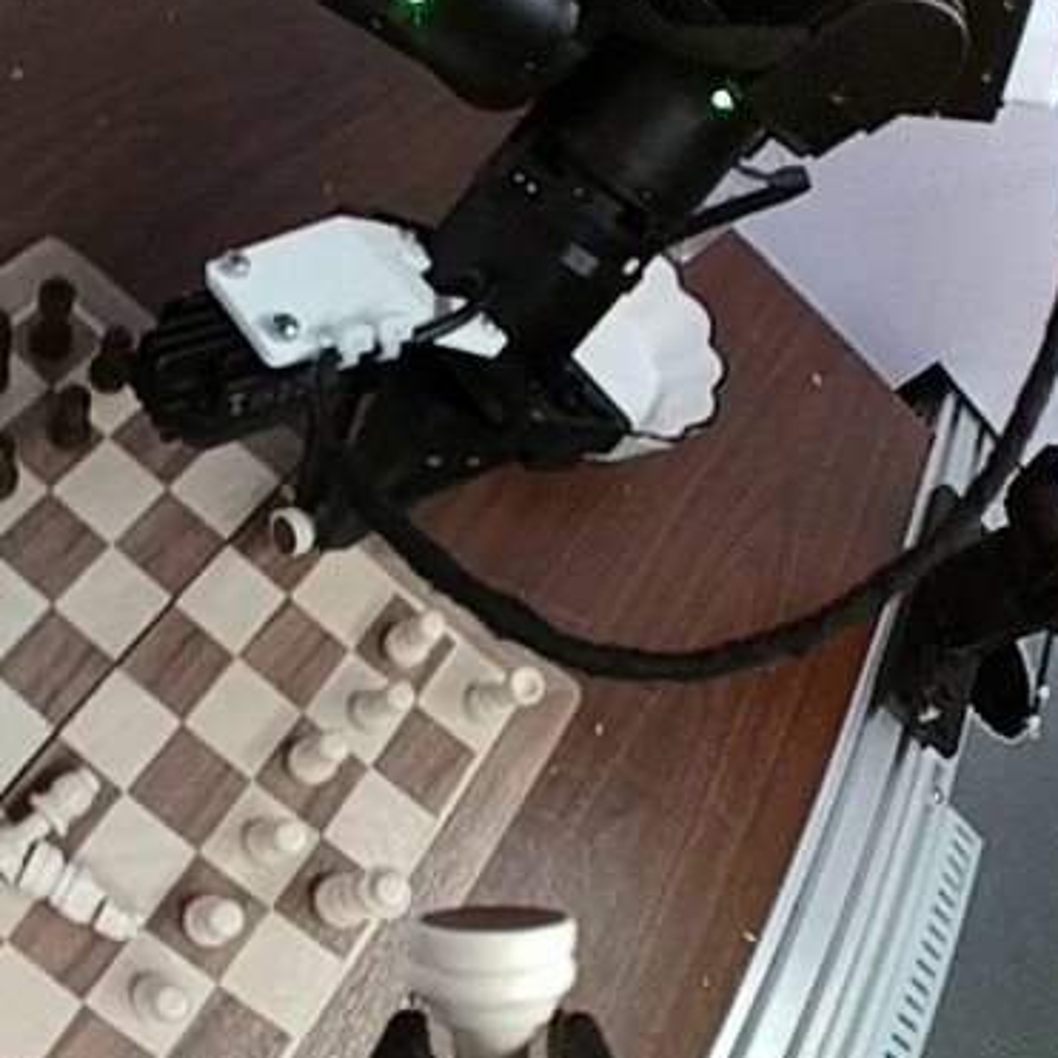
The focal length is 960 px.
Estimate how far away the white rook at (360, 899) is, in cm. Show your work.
Actual size: about 3.0 cm
Opposite edges: (314, 903), (408, 895)
Size in pixels = sqrt((408 - 314)^2 + (903 - 895)^2) = 94 px
Depth = focal length * actual size / size in pixels = 960 * 3.0 / 94 = 30.6 cm
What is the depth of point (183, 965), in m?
0.27
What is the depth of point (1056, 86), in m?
0.20
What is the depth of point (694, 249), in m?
0.56
